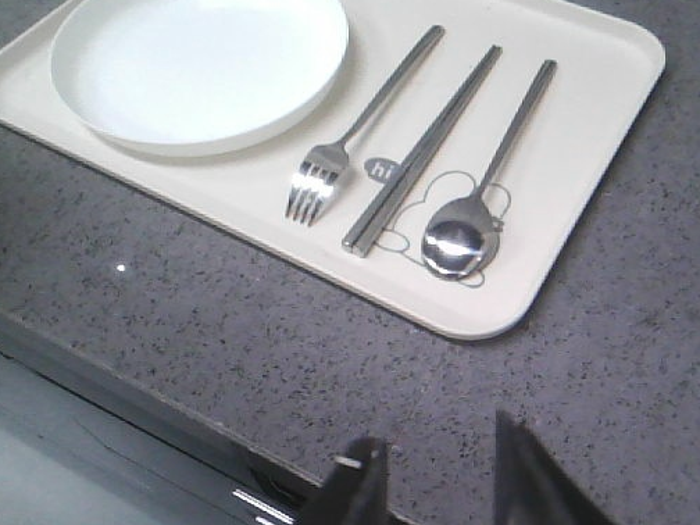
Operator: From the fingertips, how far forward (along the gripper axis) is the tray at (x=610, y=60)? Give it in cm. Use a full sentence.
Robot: Moving straight along its axis, the tool tip reaches the level of the tray at (x=610, y=60) after 37.6cm.
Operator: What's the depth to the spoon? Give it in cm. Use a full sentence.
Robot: From where the picture was taken, the spoon is about 37.0cm away.
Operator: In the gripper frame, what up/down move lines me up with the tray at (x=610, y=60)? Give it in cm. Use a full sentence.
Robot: For the arm to point straight at the tray at (x=610, y=60), its up/down shift in the gripper's frame is 5.9cm up.
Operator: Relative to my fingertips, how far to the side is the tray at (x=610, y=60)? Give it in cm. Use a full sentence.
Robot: The side offset from the fingertips to the tray at (x=610, y=60) works out to 11.0cm to the right.
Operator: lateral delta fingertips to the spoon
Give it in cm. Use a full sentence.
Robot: I need to move sideways to line up with the spoon, and the move is 1.1cm to the right.
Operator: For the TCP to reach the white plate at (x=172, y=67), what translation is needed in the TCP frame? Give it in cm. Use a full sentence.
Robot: Relative to the gripper's fingertips, the white plate at (x=172, y=67) is positioned 17.2cm to the left, 5.4cm up and 36.7cm forward.
